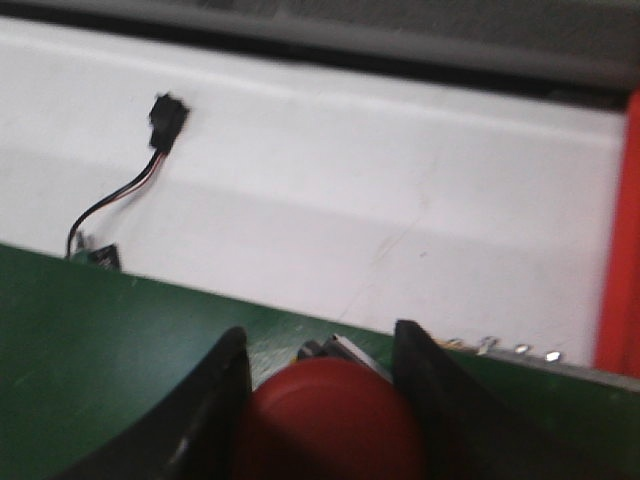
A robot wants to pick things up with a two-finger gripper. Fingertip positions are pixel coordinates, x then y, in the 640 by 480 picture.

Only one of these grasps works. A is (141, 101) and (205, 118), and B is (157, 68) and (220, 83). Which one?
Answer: A

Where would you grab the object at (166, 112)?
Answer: [[141, 119], [194, 129]]

